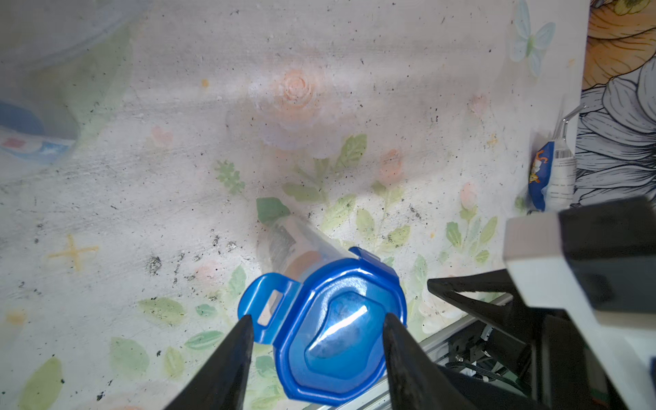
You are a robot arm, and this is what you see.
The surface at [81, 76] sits eighteen centimetres from the camera.
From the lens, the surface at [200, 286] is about twenty-four centimetres away.
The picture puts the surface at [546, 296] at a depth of ten centimetres.
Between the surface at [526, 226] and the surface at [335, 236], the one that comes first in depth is the surface at [526, 226].
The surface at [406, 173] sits thirty-two centimetres from the camera.
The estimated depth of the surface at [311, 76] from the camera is twenty-five centimetres.
